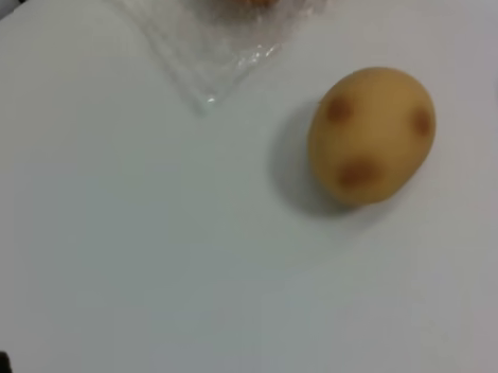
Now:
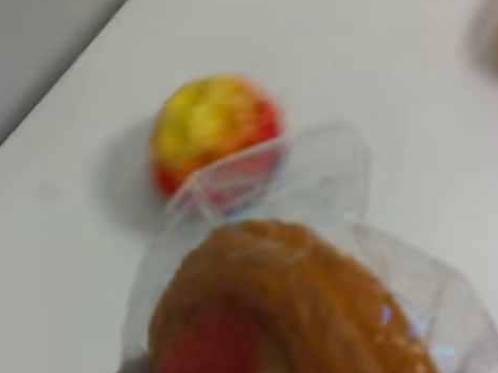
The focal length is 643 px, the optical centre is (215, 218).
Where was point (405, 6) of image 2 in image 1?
out of view
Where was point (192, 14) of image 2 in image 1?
out of view
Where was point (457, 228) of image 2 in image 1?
out of view
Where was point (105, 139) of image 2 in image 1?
out of view
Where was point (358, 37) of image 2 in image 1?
out of view
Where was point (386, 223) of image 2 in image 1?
out of view
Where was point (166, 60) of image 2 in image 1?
out of view
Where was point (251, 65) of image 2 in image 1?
out of view
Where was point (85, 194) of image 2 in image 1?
out of view
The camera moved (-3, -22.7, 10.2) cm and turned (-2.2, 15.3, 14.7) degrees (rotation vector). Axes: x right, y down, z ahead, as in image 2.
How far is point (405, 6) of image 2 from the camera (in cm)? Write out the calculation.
In image 1: out of view, so can't triangulate
Depth by eye ≈ 36.6 cm
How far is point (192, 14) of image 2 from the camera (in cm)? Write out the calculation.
In image 1: out of view, so can't triangulate
Depth by eye ≈ 36.2 cm
